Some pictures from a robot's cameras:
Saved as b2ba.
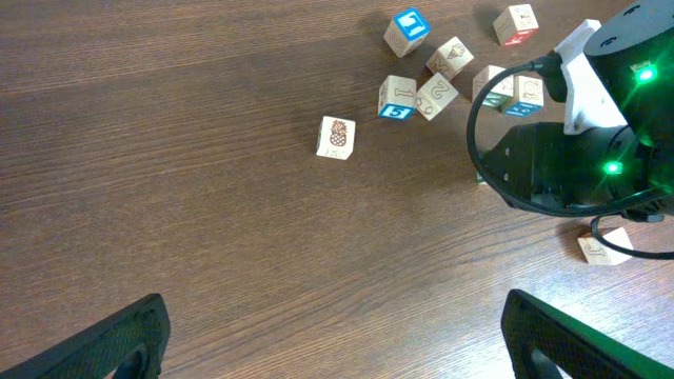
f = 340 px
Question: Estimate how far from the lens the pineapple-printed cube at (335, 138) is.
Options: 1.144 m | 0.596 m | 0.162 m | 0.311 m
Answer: 0.311 m

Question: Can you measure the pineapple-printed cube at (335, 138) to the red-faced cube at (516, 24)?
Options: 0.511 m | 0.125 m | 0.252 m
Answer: 0.252 m

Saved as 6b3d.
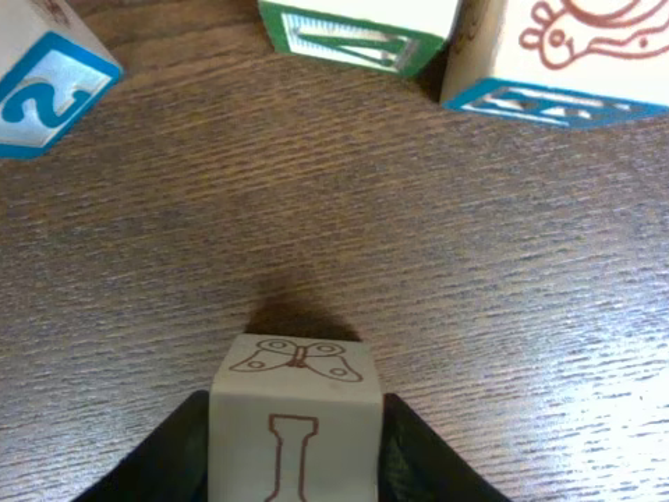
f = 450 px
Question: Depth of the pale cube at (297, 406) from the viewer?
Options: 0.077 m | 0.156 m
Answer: 0.077 m

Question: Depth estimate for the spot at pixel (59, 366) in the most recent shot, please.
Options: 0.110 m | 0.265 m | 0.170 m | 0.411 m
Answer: 0.110 m

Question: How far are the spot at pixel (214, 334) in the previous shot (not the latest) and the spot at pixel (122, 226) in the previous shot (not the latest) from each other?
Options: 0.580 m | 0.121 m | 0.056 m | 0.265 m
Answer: 0.121 m

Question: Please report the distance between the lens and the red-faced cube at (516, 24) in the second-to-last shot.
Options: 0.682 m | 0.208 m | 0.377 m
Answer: 0.377 m

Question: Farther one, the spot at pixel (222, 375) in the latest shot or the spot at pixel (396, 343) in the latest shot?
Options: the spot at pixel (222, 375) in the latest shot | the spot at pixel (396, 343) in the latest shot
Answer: the spot at pixel (396, 343) in the latest shot

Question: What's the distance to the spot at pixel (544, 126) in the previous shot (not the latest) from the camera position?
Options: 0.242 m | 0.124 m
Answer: 0.242 m

